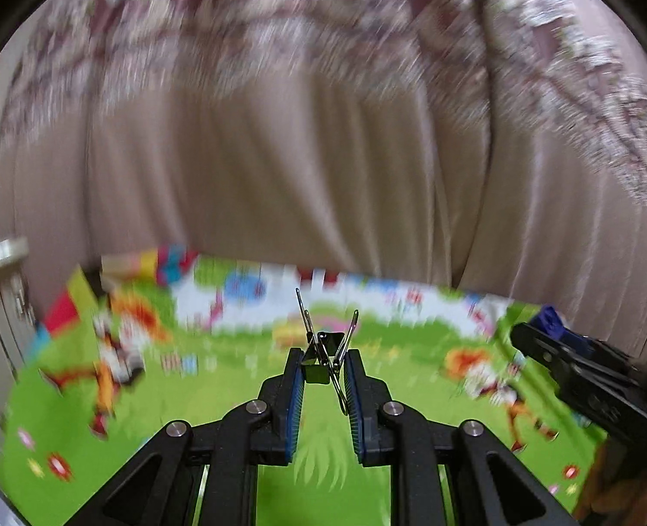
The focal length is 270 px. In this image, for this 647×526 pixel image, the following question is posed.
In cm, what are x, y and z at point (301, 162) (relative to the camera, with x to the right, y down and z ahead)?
(-4.3, -19.9, 50.1)

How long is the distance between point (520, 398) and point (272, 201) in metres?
0.587

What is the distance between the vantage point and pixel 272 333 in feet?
1.532

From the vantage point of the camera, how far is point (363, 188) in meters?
0.531

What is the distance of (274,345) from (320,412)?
16.6 centimetres

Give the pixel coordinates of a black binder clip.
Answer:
(319, 360)

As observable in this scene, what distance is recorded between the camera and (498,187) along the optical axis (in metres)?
0.486

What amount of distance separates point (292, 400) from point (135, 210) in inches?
23.48

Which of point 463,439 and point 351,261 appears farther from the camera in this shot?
point 351,261

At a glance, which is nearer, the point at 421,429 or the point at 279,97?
the point at 421,429

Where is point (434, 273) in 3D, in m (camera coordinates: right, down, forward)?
(0.274, 0.022, 0.623)

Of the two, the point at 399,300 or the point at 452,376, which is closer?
the point at 452,376

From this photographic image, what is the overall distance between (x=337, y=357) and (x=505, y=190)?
0.582 meters

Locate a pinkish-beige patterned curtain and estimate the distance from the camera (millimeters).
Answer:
(326, 138), 489 millimeters

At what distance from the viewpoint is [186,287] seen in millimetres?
549

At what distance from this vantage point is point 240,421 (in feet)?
0.223

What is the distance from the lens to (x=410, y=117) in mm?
452

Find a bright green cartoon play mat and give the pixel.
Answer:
(238,398)

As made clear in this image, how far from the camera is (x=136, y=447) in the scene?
181 mm

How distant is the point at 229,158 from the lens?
485mm
